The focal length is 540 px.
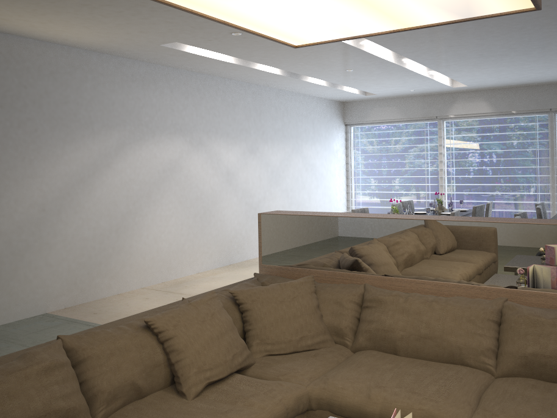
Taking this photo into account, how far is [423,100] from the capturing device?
9.26 metres

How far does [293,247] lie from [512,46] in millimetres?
3687

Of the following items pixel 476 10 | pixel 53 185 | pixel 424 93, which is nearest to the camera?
pixel 476 10

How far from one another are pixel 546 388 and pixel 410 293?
726 millimetres

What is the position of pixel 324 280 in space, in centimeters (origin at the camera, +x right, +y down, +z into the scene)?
(27, 41, 320)

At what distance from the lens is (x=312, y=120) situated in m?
9.12

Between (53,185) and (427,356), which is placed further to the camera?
(53,185)

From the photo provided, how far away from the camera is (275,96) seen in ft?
26.7

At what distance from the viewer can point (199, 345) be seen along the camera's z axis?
231 centimetres

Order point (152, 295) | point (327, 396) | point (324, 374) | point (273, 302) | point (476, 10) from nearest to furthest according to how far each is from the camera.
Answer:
point (476, 10) → point (327, 396) → point (324, 374) → point (273, 302) → point (152, 295)

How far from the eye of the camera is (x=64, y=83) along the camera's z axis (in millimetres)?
5095

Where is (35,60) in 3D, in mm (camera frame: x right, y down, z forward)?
(-2211, -1354, 4837)

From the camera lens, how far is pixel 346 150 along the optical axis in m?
10.2

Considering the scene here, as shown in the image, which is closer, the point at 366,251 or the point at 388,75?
the point at 366,251

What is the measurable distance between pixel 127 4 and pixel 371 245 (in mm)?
2462

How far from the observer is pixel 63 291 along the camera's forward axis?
17.1ft

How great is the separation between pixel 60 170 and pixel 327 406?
382cm

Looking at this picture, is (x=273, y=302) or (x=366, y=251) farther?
(x=366, y=251)

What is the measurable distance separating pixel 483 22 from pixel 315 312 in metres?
3.14

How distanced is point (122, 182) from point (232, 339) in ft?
12.1

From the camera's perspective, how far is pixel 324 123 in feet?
31.1

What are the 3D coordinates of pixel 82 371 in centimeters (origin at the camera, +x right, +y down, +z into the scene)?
(-73, 60, 207)

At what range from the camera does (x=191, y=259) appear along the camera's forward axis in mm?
6701
